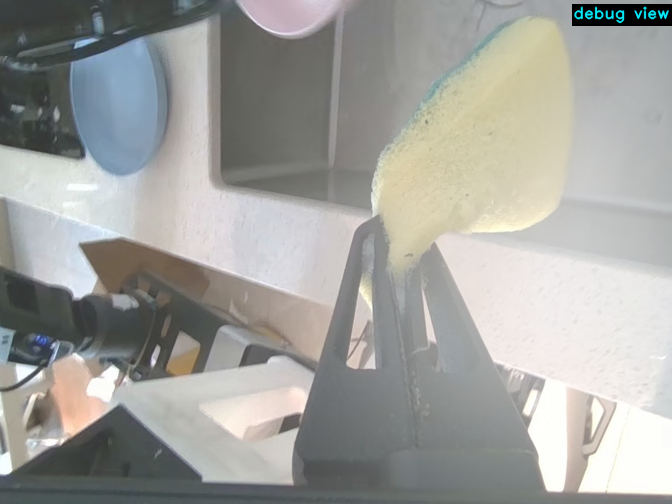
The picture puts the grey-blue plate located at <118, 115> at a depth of 60.4 cm.
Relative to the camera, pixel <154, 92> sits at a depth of 55.0 cm.
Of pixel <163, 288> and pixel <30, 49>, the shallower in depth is pixel <30, 49>.
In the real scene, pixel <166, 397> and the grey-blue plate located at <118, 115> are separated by 41.8 cm, point to point.
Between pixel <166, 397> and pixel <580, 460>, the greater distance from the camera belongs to pixel <580, 460>.
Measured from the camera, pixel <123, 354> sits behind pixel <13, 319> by 13.2 cm.
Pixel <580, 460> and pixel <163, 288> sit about 94.2 cm from each other.
